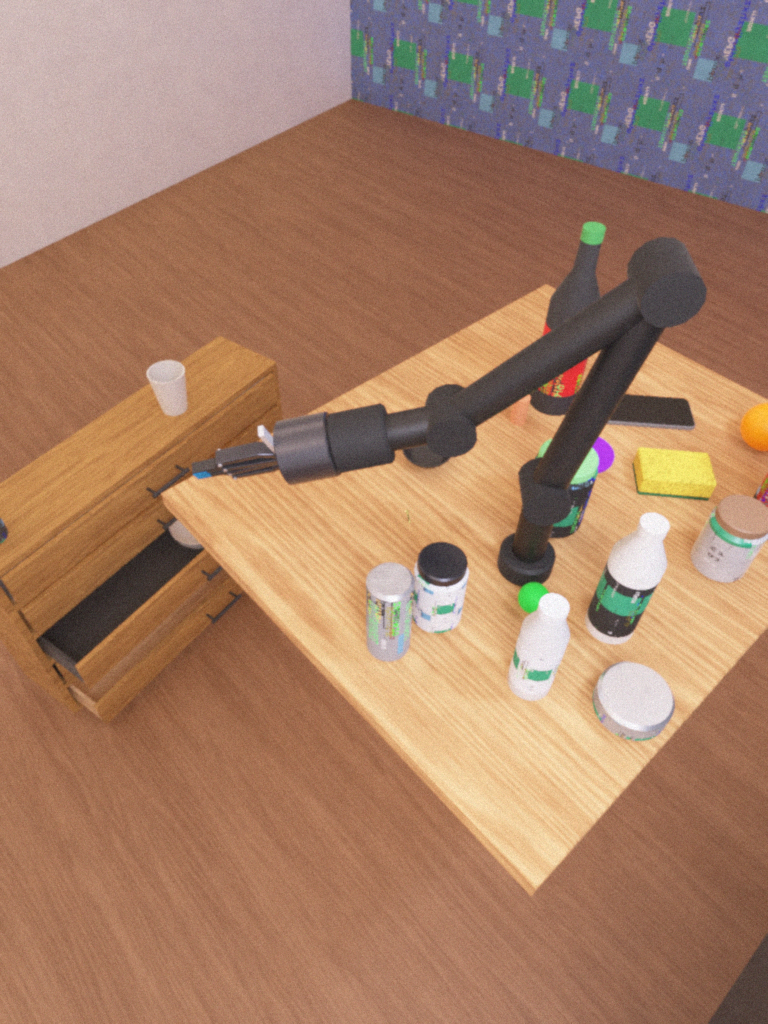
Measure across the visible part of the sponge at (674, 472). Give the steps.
Real span ~ 7.1 cm
Edges: (672, 497), (676, 451)
Span in pixels = sqrt((676 - 672)**2 + (497 - 451)**2) = 46 px
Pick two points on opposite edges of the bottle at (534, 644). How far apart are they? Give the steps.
Real span ~ 4.7 cm
Edges: (518, 639), (562, 653)
Span in pixels = sqrt((562 - 518)**2 + (653 - 639)**2) = 46 px
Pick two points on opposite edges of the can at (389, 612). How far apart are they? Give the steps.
Real span ~ 5.0 cm
Edges: (366, 612), (411, 612)
Span in pixels = 411 - 366 = 45 px
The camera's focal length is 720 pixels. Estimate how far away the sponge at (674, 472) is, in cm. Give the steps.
Distance from the camera = focal length * real span / span in pixels = 720 * 7.1 / 46 = 111.1 cm
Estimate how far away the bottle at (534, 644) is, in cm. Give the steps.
Distance from the camera = focal length * real span / span in pixels = 720 * 4.7 / 46 = 73.6 cm
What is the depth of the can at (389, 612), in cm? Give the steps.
Distance from the camera = focal length * real span / span in pixels = 720 * 5.0 / 45 = 80.0 cm
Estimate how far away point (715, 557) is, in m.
0.922
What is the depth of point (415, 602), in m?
0.867
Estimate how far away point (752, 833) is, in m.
1.628
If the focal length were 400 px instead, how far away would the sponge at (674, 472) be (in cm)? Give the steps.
Distance from the camera = focal length * real span / span in pixels = 400 * 7.1 / 46 = 61.7 cm
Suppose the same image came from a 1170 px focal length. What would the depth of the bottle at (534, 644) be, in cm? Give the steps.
Distance from the camera = focal length * real span / span in pixels = 1170 * 4.7 / 46 = 119.5 cm
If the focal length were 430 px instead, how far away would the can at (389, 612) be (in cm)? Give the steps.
Distance from the camera = focal length * real span / span in pixels = 430 * 5.0 / 45 = 47.8 cm
